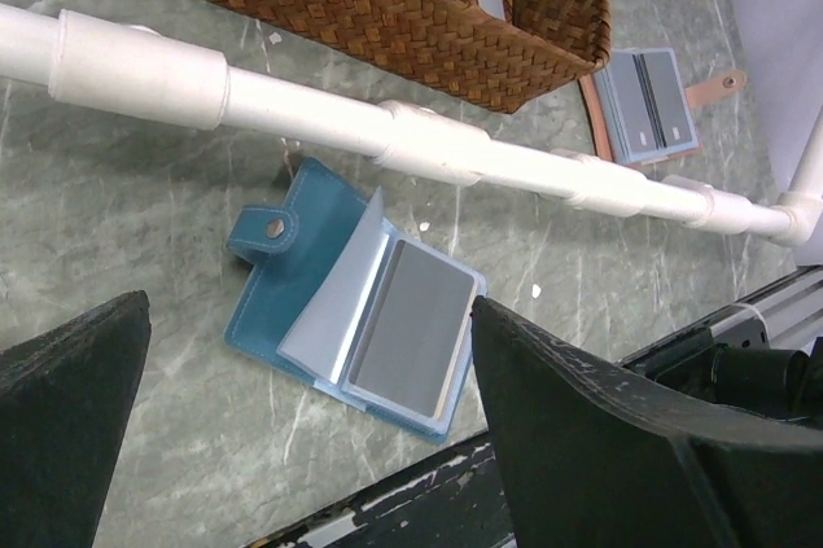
Which side should the gripper move toward to increase its distance from the card holder at 350,318? Format: JSON
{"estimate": "left"}
is the blue cover at 319,185 farther than 40 centimetres from the gripper fingertips, measured straight-line? Format: JSON
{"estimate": false}
To drag the blue cover at 319,185 across to the card holder at 350,318, does it go up or down in the image? Format: JSON
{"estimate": "down"}
